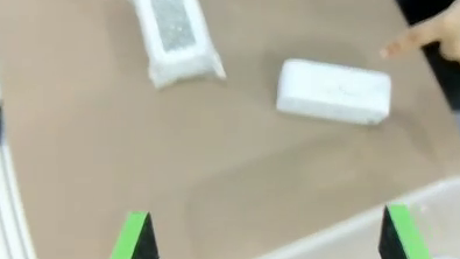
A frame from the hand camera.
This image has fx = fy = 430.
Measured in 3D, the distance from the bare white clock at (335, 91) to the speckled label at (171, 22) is 8.5 in.
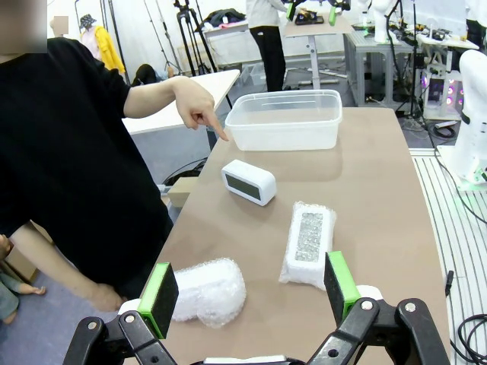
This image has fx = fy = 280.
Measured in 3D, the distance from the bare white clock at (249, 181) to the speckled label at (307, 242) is 8.0 in.
